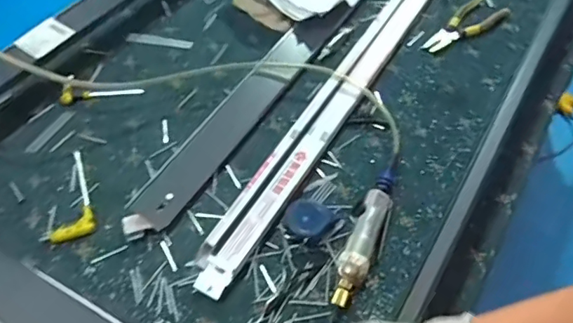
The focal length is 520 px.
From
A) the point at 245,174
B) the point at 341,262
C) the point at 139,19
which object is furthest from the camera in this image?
the point at 139,19

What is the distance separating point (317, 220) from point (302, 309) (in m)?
0.12

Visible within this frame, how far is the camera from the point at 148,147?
2.821ft

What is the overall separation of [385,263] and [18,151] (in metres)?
0.62

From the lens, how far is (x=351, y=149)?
0.84m

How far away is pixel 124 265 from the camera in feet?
2.41

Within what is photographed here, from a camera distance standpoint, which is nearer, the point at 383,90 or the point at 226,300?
the point at 226,300

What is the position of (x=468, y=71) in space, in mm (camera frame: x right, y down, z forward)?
(332, -163, 936)

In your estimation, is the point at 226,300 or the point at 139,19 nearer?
the point at 226,300

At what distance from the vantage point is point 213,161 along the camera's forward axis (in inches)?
32.31

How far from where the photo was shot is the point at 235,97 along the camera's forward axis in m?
0.87

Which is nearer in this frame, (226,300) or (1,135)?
(226,300)

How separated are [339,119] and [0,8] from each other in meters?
1.72

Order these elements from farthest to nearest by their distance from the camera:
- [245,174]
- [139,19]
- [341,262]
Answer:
[139,19] → [245,174] → [341,262]

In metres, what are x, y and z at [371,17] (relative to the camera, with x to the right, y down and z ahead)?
(0.168, -0.281, 1.023)

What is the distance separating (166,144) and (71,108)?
0.632ft

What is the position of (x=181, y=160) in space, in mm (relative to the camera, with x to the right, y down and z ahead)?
(-160, -1, 798)

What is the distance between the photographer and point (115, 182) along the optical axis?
81.6 centimetres

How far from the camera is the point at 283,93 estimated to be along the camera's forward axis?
90.2 cm

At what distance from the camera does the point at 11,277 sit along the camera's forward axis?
64.0 centimetres

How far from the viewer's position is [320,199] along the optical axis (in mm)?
789

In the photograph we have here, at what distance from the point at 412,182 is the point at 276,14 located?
42.7 cm

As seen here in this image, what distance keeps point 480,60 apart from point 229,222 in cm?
57.0
